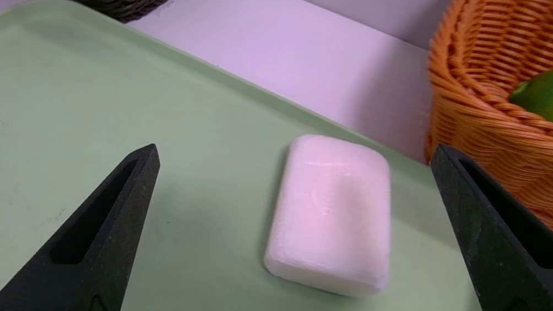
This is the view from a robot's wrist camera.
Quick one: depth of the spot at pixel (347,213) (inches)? ~7.3 inches
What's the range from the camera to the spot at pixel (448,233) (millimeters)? ~221 millimeters
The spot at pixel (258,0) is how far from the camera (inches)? ~14.3 inches
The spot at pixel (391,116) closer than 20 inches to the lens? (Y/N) Y
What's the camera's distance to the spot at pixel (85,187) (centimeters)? ~19.9 centimeters
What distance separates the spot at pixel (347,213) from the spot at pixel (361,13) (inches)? ~9.8 inches
